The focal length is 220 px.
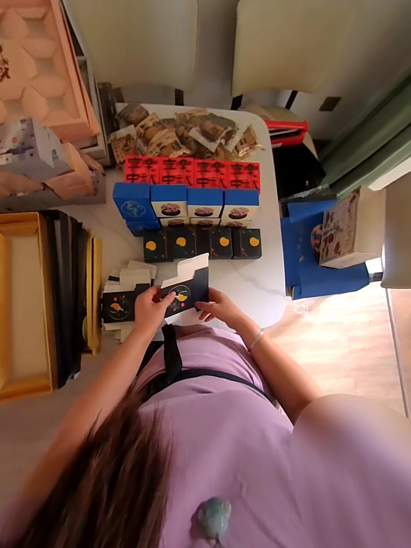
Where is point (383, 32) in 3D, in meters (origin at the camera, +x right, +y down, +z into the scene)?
(0.867, -1.173, 1.076)

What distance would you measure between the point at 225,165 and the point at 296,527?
0.620 meters

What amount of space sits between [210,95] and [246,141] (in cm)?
53.0

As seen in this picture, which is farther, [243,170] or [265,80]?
[265,80]

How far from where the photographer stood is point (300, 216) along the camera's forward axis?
3.259 ft

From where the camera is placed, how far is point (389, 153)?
1.070 m

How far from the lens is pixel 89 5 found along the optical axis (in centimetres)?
71.2

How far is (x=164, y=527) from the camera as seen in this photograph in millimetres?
170

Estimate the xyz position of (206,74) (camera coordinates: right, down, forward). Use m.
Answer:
(0.006, -0.874, 0.967)

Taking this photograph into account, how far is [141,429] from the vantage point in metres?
0.242

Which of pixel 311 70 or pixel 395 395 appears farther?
pixel 395 395

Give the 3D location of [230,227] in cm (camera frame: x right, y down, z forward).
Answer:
(7.5, -13.9, 66.6)

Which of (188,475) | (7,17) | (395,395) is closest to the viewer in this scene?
(188,475)

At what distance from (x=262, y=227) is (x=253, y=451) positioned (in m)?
0.603

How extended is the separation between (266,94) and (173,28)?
58.9 centimetres

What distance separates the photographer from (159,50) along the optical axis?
82.9 centimetres

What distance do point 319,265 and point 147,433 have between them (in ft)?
3.088

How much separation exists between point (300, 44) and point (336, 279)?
1.053m

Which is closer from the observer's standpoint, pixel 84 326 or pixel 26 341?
pixel 26 341

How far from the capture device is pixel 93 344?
610 millimetres

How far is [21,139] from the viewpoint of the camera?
0.452 m

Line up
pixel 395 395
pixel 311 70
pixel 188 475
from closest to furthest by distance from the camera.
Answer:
pixel 188 475
pixel 311 70
pixel 395 395

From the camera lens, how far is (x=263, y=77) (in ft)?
3.674
